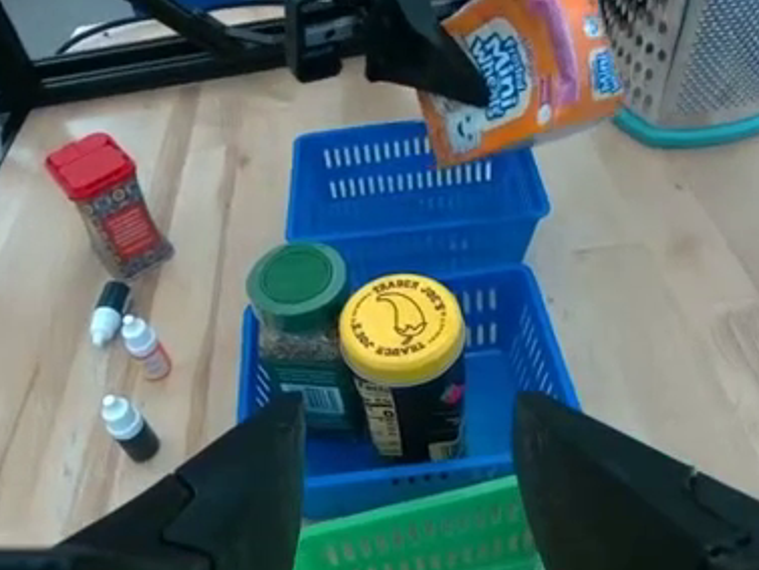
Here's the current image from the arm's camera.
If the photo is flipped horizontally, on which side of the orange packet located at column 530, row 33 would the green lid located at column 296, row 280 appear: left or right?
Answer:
right
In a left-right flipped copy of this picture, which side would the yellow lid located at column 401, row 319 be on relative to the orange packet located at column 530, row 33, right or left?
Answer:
right
